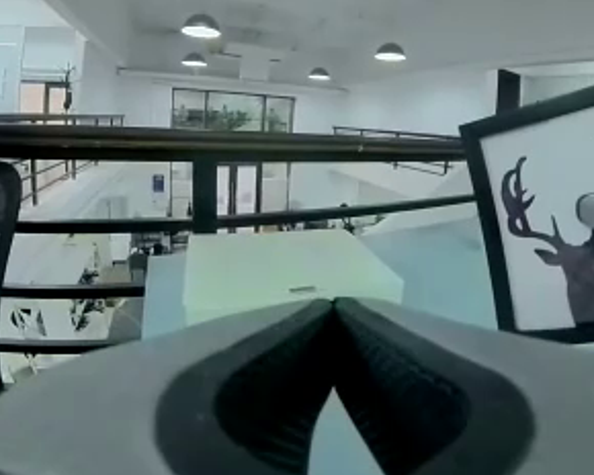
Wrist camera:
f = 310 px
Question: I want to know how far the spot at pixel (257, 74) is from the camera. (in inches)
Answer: 230.3 in

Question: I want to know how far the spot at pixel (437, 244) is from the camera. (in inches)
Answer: 30.0 in

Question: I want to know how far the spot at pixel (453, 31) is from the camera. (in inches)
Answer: 154.9 in

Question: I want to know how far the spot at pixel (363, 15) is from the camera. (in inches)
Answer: 182.3 in

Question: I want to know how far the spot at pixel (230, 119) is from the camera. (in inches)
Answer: 251.2 in

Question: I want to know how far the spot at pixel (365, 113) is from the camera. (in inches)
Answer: 251.5 in

